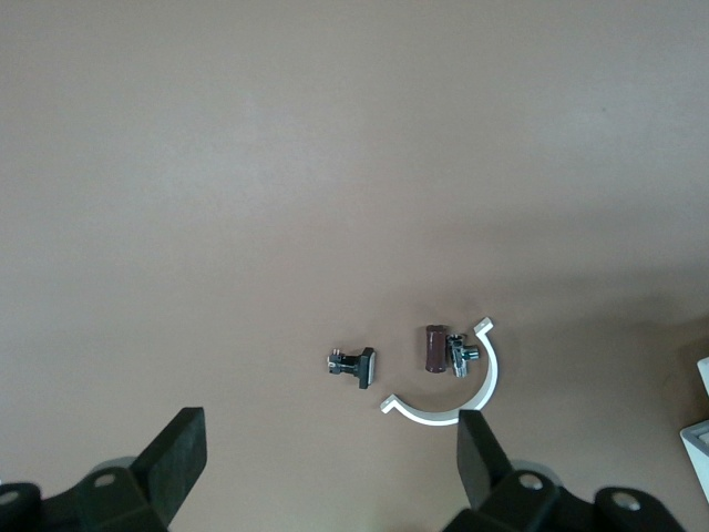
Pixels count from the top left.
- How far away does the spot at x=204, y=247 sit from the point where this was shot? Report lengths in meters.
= 0.602
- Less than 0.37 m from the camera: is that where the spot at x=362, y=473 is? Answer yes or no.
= No
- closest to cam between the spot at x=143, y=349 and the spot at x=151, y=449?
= spot at x=151, y=449
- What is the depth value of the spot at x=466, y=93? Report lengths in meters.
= 0.543
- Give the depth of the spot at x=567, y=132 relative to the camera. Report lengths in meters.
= 0.545
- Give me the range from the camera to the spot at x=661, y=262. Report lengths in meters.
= 0.570
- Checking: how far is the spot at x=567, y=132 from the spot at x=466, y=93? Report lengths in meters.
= 0.138
